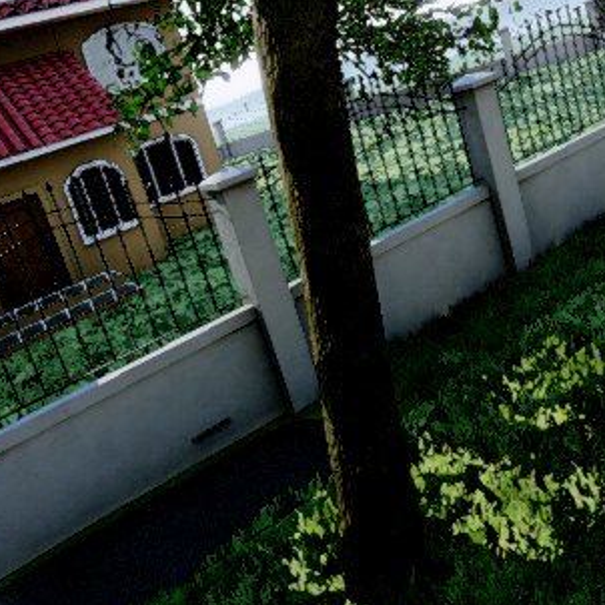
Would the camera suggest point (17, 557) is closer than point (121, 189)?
Yes

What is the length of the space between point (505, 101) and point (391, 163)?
690 cm

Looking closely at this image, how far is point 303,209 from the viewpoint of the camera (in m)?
3.61

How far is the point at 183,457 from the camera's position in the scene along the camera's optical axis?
246 inches

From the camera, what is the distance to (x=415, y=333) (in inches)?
309

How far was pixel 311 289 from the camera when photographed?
381 centimetres

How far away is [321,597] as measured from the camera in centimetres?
441

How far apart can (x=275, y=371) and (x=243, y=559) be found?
2.28 meters

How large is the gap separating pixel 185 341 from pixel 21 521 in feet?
6.79

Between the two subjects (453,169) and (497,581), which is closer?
(497,581)

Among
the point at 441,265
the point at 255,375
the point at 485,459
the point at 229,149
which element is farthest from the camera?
the point at 229,149

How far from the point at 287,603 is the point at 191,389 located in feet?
7.61

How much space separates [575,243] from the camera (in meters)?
8.92

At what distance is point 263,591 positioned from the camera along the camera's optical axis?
180 inches

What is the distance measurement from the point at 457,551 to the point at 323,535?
0.93 meters

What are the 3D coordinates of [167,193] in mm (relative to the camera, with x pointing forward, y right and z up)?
(16538, -3634, 2944)

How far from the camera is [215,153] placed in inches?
677

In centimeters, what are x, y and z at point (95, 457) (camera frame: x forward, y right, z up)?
(572, -187, -137)

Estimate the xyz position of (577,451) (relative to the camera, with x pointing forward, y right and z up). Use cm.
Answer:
(486, 189, -101)

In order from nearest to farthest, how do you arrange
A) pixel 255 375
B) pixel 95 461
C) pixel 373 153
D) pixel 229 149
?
pixel 95 461 < pixel 255 375 < pixel 373 153 < pixel 229 149

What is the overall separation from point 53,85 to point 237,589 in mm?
12614

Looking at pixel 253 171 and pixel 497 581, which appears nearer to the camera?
pixel 497 581

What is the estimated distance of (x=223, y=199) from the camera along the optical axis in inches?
238
